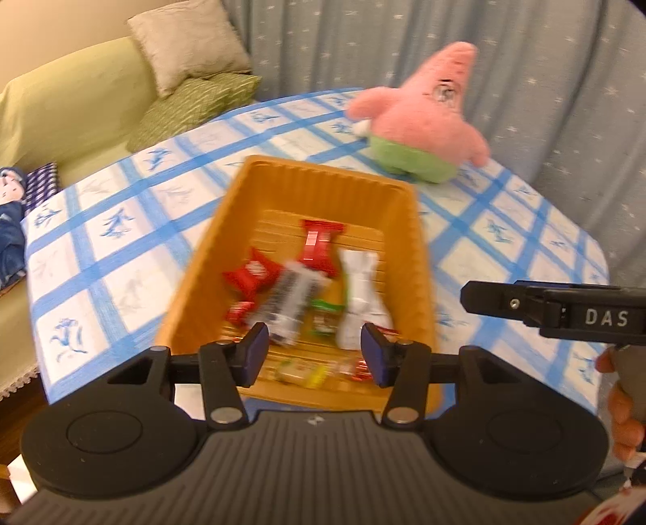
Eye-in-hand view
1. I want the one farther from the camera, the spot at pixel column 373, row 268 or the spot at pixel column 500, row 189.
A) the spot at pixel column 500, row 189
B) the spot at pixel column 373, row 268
A
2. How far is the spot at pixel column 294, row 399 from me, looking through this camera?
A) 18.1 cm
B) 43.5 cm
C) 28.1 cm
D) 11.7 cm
A
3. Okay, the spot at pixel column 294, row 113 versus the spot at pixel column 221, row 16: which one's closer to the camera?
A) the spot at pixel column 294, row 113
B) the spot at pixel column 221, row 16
A
